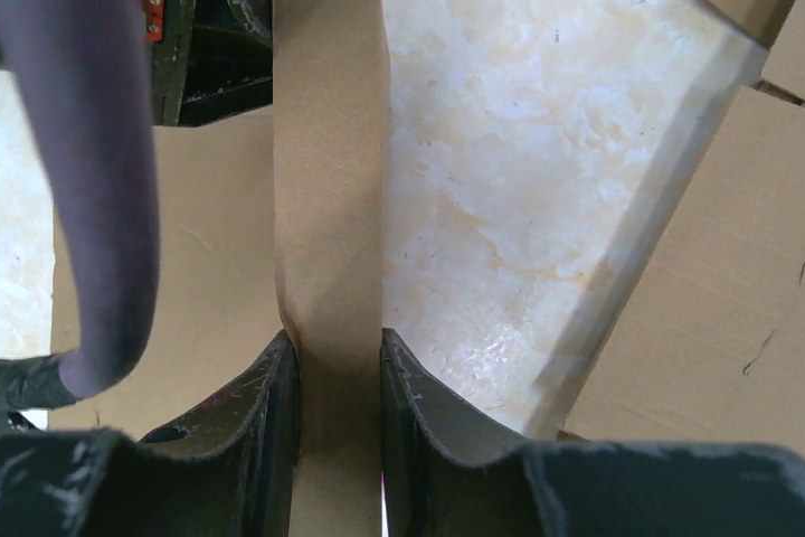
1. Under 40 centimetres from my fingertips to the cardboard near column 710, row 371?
yes
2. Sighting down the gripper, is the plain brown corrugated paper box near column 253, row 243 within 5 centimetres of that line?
no
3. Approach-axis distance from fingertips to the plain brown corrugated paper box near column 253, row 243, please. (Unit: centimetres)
9.8 centimetres
